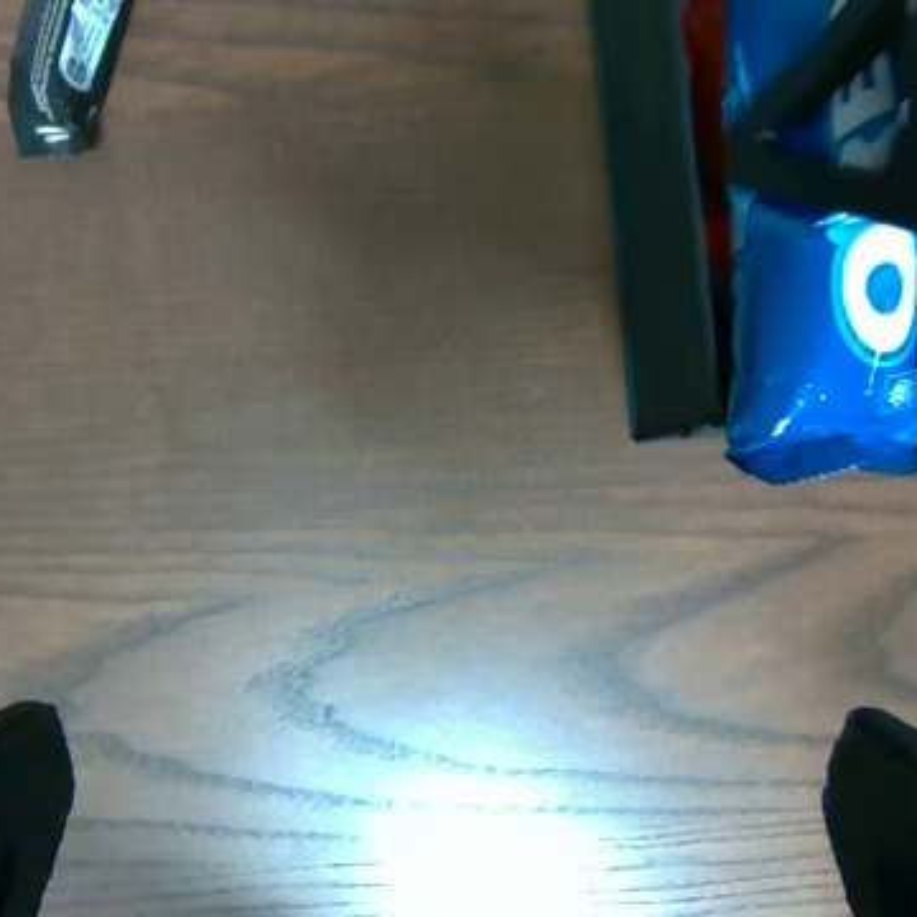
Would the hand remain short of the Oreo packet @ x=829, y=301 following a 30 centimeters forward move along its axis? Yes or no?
no
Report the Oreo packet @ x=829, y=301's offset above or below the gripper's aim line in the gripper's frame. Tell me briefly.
Move the gripper 2.0 centimeters up.
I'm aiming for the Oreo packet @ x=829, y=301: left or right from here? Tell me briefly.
The Oreo packet @ x=829, y=301 is positioned to the gripper's right.
